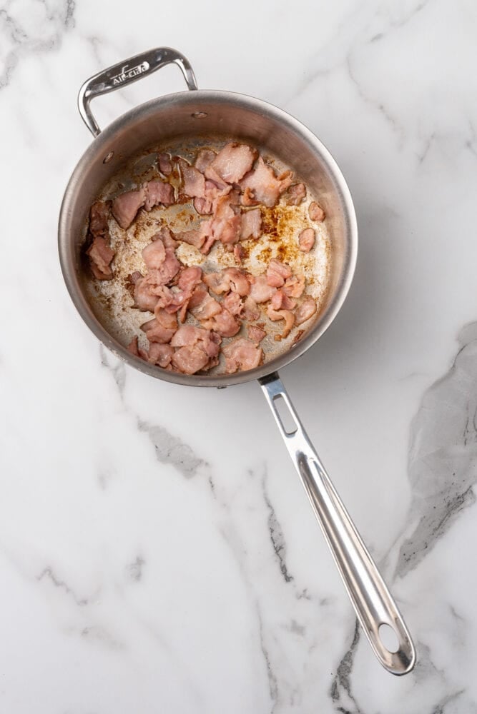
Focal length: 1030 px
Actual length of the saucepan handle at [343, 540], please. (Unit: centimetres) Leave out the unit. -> 23.1
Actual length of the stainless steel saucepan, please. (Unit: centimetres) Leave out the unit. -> 48.4
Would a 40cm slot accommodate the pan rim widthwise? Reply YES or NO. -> YES
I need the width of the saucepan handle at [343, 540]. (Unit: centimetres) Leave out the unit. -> 2.3
